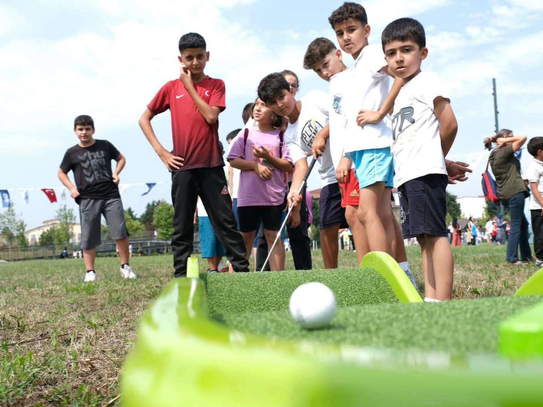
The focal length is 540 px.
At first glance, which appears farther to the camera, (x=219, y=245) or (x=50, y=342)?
(x=219, y=245)

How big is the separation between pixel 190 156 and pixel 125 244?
3.01m

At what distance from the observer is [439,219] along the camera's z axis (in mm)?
3100

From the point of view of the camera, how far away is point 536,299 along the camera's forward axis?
1.72 m

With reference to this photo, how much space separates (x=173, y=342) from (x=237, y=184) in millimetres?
6129

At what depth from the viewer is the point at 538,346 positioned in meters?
1.02

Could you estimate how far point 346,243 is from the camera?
3905 cm

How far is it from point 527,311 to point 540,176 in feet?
21.4

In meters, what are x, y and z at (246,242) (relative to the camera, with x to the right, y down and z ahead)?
(-0.25, 0.39, 5.41)

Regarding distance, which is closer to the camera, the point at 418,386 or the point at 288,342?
the point at 418,386

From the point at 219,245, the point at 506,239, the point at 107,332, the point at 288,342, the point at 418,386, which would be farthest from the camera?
the point at 506,239

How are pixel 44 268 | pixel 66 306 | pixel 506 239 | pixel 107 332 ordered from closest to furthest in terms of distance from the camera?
pixel 107 332 → pixel 66 306 → pixel 44 268 → pixel 506 239

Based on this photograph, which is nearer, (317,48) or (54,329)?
(54,329)

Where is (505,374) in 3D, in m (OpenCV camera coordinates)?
(0.33, 0.24, 0.75)

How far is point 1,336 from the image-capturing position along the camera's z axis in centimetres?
328

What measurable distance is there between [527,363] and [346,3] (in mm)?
3635

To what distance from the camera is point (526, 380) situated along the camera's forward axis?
738mm

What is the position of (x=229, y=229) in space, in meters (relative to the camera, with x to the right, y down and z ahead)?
(-0.36, 0.22, 4.58)

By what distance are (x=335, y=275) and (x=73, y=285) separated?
418 centimetres

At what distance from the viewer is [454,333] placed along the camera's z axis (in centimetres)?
125

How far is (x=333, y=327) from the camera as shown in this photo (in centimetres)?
143

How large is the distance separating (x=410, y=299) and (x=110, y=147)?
5777mm

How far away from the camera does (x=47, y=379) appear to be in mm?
2401
